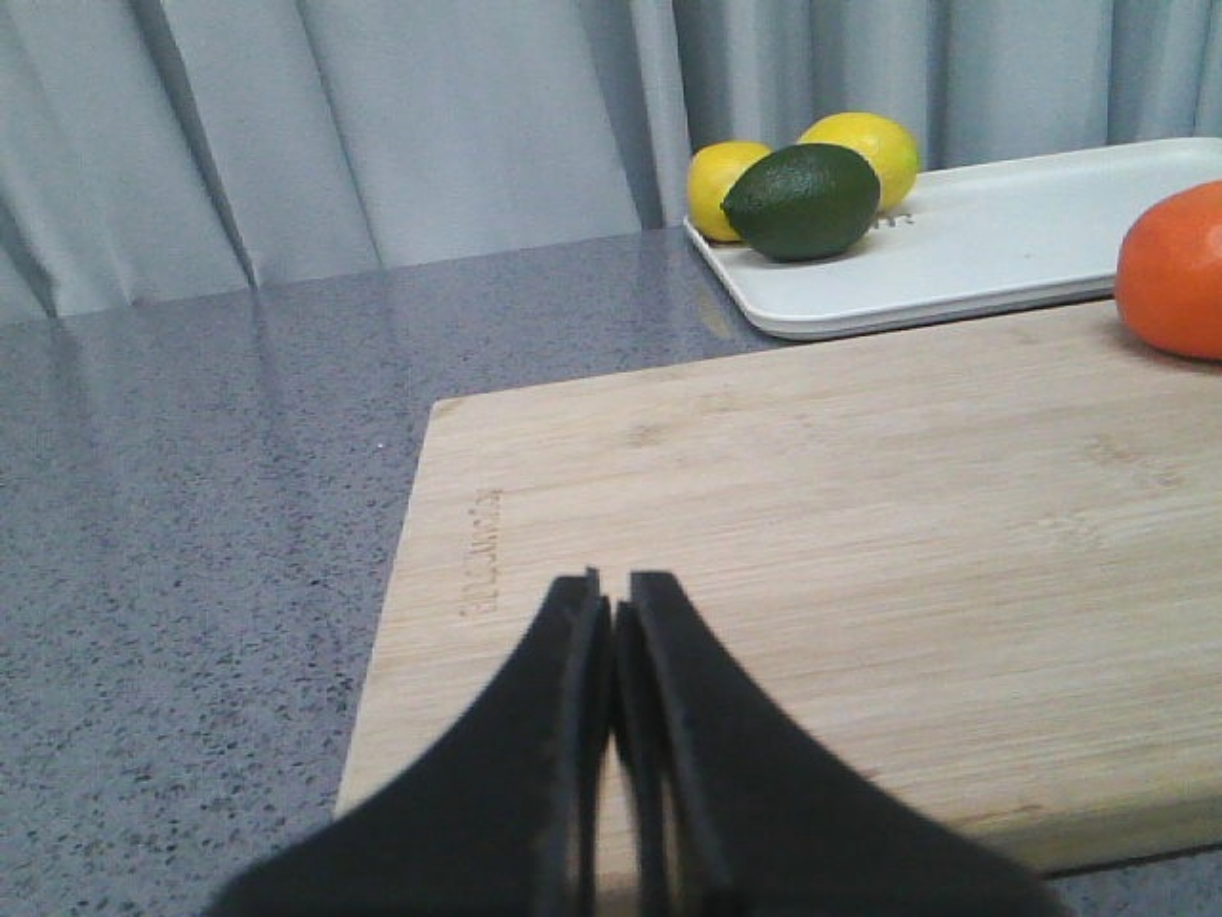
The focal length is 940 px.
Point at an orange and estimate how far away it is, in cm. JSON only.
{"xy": [1169, 266], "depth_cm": 31.1}
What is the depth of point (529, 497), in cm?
28.9
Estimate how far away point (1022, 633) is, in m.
0.207
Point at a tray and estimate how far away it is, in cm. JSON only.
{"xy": [1020, 234], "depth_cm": 53.5}
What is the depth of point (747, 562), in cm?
24.3
